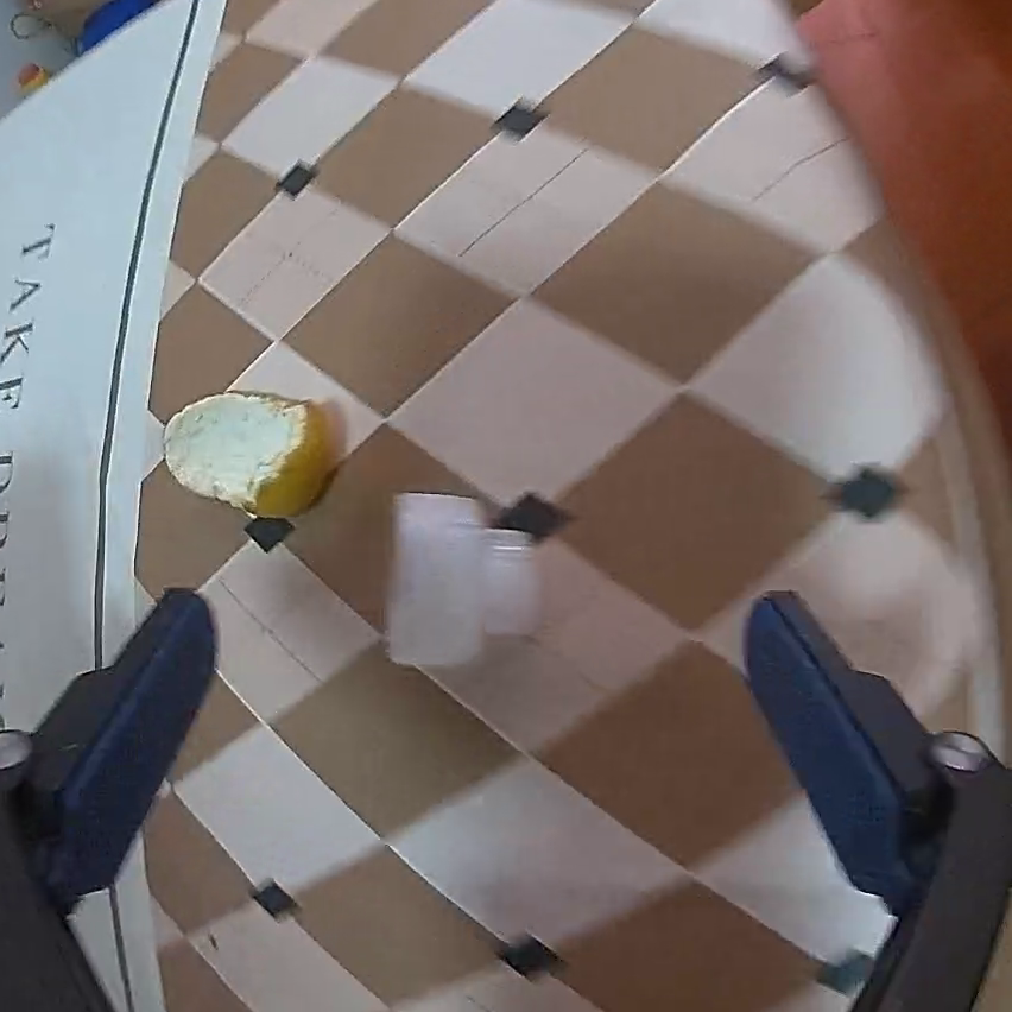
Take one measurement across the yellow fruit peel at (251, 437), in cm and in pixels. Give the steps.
Real size ≈ 3.4 cm
Edges: (240, 512), (259, 394)
Apparent size = √((259 - 240)² + (512 - 394)²) = 120 px
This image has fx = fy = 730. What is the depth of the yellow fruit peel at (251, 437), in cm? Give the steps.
Depth = focal length · real size / apparent size = 730 · 3.4 / 120 = 20.7 cm
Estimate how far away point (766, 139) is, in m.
0.178
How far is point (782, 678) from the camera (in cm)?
9.1
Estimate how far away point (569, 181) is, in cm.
19.9
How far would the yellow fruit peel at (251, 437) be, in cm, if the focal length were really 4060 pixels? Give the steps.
Depth = focal length · real size / apparent size = 4060 · 3.4 / 120 = 115.0 cm
